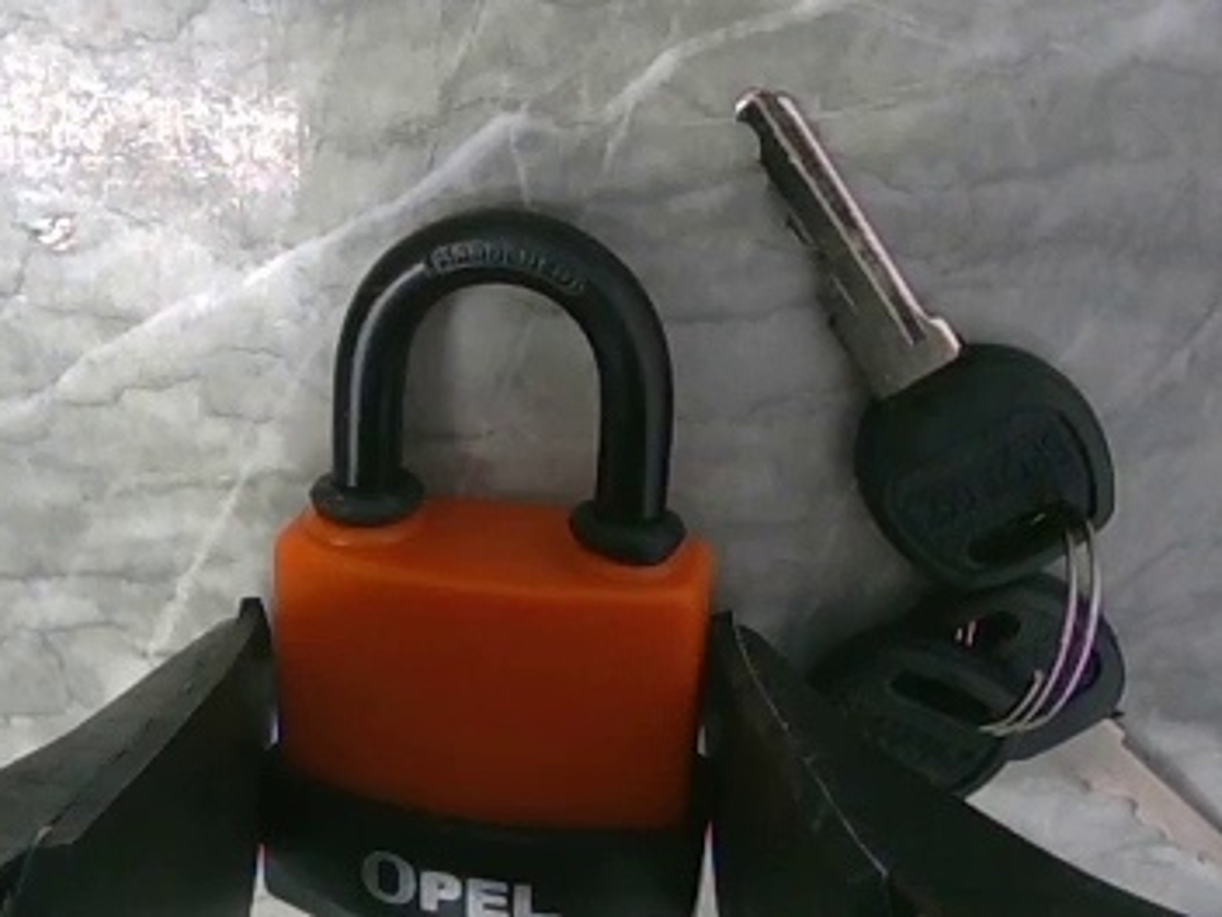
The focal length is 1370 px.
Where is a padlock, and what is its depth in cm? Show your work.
Pixel: (491, 661)
Edges: (274, 577), (705, 593)
Apparent size = sqrt((705 - 274)**2 + (593 - 577)**2) = 431 px
Real size ~ 4.0 cm
Distance = focal length * real size / apparent size = 1370 * 4.0 / 431 = 12.7 cm
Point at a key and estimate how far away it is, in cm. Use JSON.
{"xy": [984, 453], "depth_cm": 12.8}
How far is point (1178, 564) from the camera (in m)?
0.14
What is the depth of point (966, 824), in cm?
8.9
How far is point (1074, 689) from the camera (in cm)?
14.0
